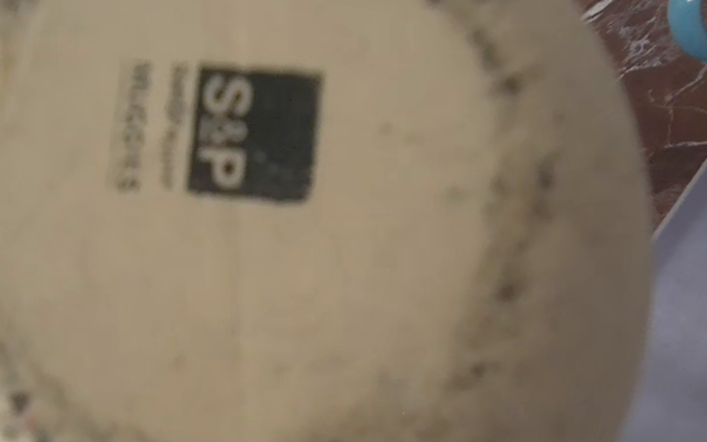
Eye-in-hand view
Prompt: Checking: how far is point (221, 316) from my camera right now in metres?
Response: 0.049

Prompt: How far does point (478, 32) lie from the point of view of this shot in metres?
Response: 0.058

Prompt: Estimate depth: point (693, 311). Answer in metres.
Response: 0.286

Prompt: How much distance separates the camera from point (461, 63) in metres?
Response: 0.057

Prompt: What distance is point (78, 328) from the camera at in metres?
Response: 0.046

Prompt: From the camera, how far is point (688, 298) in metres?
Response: 0.291

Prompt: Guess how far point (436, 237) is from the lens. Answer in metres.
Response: 0.053

